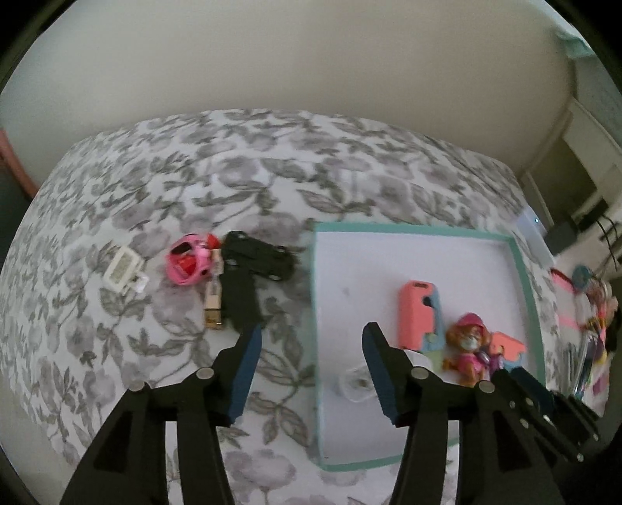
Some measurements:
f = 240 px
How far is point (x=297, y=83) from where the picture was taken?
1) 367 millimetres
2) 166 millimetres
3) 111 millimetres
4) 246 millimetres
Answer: 1
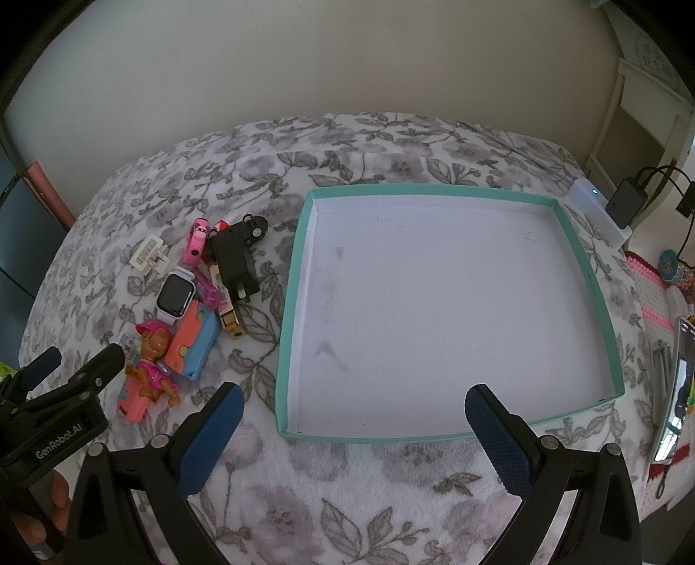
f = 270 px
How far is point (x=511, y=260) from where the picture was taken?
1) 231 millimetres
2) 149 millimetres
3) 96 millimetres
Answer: 1
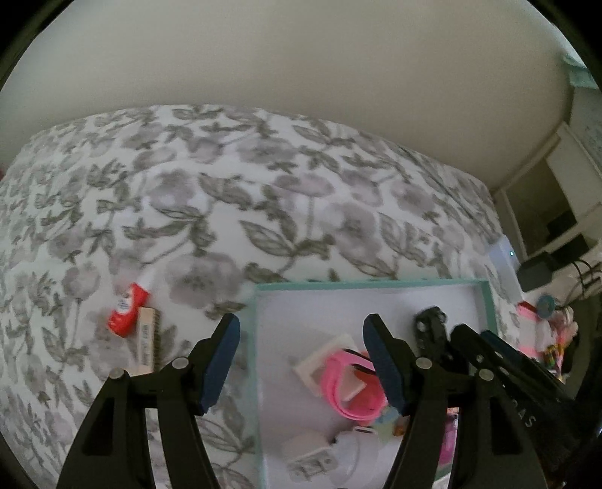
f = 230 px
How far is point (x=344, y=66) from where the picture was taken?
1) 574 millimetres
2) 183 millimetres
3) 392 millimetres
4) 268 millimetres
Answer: 4
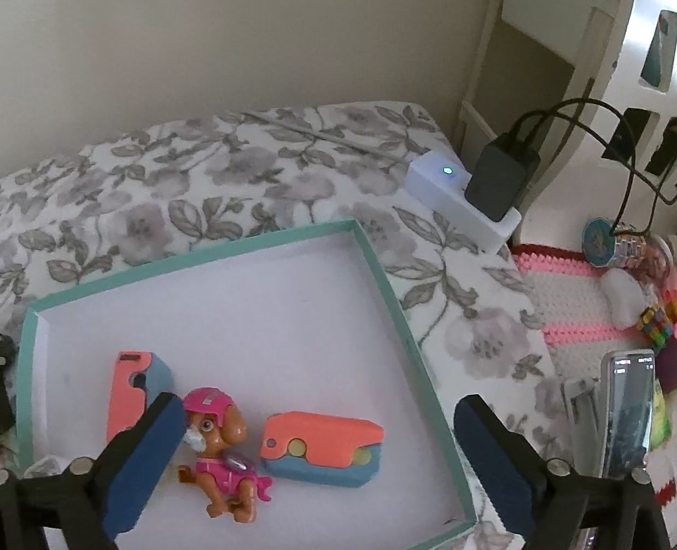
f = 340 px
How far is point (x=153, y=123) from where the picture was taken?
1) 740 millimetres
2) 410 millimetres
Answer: 2
